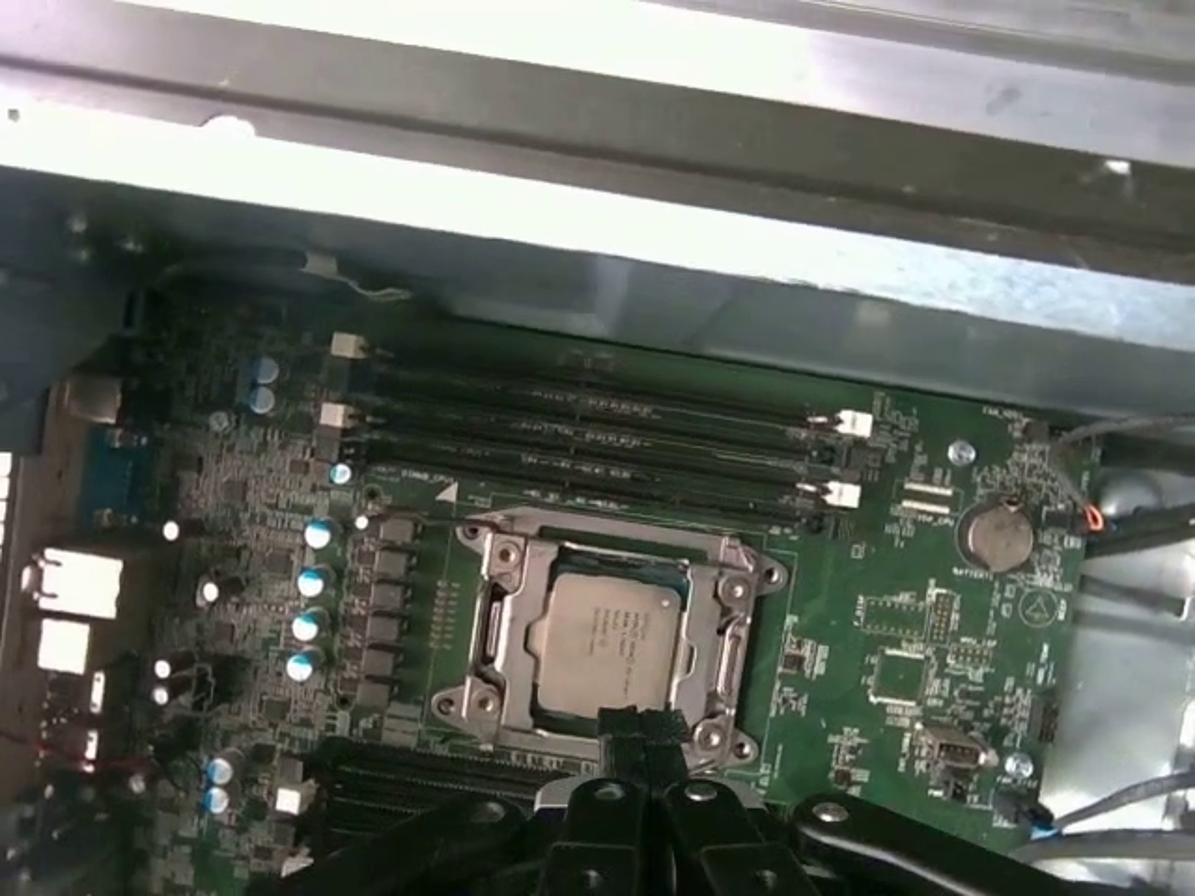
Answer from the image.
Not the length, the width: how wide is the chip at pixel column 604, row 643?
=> 4.4cm
